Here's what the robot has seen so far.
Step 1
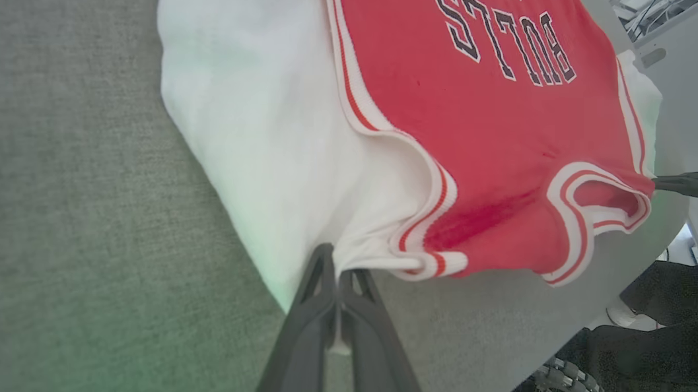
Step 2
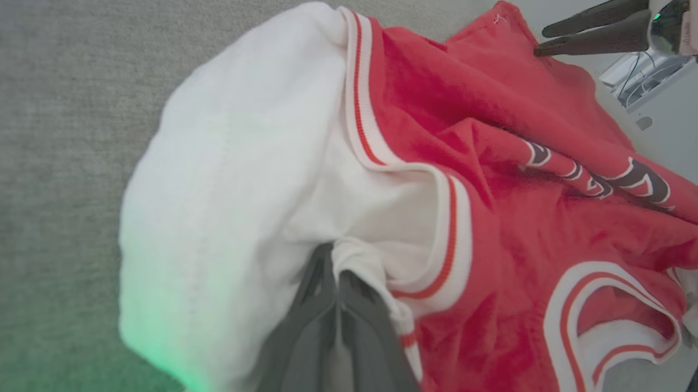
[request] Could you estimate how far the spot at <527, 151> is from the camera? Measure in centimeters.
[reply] 15.1 centimeters.
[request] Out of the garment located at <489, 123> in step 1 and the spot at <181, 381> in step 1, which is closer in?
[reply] The spot at <181, 381> in step 1 is nearer the lens.
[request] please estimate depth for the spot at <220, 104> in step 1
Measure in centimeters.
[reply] 10.9 centimeters from the camera.
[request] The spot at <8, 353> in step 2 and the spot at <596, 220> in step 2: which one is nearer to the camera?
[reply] The spot at <8, 353> in step 2 sits closer.
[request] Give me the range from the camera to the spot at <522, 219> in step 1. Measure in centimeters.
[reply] Somewhere near 15.7 centimeters.
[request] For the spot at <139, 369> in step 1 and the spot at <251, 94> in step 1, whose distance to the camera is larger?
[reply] The spot at <251, 94> in step 1 sits farther back.
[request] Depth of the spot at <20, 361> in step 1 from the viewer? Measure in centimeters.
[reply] It's 7.9 centimeters away.
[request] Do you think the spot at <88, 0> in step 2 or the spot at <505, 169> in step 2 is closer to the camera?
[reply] The spot at <88, 0> in step 2 is closer to the camera.
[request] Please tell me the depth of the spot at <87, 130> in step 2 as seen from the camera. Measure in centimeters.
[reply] 8.5 centimeters from the camera.
